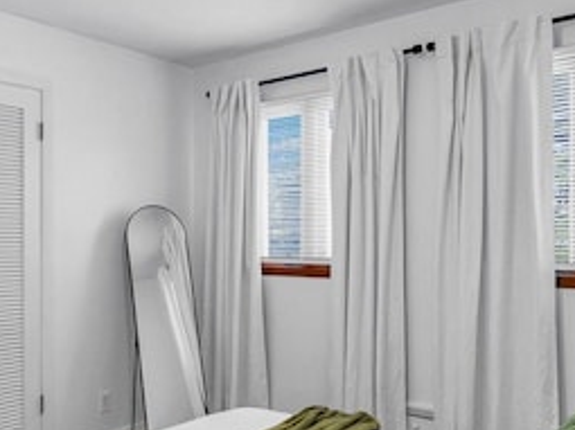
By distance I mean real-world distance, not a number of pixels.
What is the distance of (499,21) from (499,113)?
1.53 ft

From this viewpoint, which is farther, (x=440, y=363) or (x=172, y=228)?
(x=172, y=228)

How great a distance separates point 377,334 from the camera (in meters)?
3.62

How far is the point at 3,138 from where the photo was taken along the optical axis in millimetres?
3495

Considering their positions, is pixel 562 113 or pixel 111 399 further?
pixel 111 399

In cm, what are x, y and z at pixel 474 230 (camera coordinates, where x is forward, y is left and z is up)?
(327, -90, -8)

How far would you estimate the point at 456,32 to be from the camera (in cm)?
347

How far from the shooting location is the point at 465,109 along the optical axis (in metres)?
3.35

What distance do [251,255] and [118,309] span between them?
91 cm

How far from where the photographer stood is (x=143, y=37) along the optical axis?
3978mm

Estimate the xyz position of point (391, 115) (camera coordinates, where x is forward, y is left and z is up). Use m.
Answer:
(3.62, -0.55, 0.53)

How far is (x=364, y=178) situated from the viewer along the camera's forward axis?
3728 mm

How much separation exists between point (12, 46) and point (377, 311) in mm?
2470

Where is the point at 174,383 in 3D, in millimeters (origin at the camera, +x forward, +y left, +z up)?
(4035, 706, -1055)

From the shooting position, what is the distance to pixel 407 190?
143 inches

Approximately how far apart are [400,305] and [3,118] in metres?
2.36

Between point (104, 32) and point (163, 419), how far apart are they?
2.34 meters

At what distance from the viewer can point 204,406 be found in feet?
13.5

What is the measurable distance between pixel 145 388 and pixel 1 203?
139cm

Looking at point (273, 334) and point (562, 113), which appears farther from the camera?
point (273, 334)

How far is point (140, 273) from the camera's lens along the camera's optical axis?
164 inches
